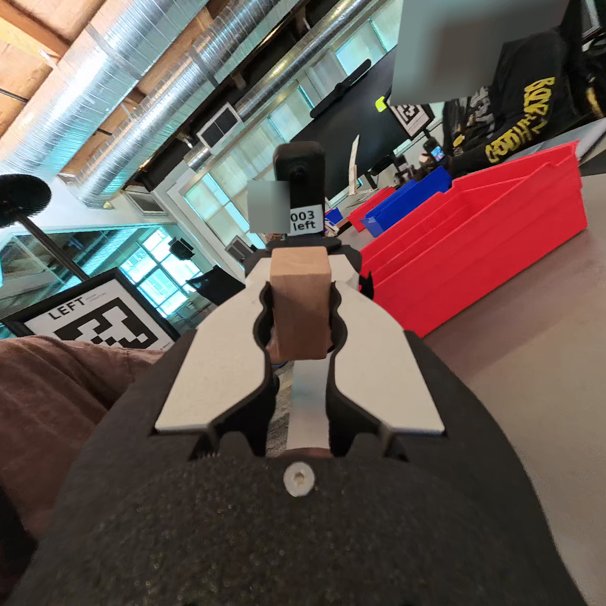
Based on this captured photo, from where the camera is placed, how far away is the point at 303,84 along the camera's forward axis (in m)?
4.326

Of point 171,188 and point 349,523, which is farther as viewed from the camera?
point 171,188

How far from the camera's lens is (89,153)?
3395 mm

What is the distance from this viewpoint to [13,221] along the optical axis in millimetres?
1380

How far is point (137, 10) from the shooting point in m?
1.945

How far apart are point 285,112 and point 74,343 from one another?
5.363m

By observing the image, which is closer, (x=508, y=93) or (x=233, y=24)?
(x=508, y=93)

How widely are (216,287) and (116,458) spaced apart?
4.668 feet

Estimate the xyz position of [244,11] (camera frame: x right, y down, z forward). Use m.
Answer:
(-0.569, -2.853, 2.486)

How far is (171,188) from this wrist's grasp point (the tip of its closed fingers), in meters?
5.711

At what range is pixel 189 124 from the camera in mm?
3978

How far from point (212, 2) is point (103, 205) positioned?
267.2 centimetres

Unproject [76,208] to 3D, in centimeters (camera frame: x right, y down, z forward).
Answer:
(-267.6, -112.2, 300.8)

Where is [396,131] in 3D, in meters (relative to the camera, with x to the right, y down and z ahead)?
(1.210, -2.221, 3.297)

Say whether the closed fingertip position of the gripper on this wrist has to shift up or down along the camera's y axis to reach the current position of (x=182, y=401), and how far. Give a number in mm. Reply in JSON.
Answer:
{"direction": "down", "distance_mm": 36}

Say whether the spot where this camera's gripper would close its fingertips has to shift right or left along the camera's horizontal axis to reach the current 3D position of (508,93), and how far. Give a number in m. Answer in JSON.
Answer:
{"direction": "right", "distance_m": 0.685}

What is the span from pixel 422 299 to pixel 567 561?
22.9 cm

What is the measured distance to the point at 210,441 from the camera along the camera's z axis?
6.3cm

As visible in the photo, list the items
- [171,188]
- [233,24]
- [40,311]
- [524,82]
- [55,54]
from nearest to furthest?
[40,311] < [524,82] < [55,54] < [233,24] < [171,188]

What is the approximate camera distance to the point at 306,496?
0.155 ft

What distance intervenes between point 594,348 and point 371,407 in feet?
0.816

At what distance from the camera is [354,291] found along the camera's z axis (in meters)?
0.116

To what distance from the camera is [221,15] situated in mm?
2520

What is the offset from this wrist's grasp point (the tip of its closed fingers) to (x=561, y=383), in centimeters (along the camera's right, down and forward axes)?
(19.9, 7.2, 5.2)

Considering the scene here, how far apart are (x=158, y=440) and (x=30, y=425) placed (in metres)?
0.390

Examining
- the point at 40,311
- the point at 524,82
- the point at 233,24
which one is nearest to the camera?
the point at 40,311

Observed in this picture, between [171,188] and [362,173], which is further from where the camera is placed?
[171,188]
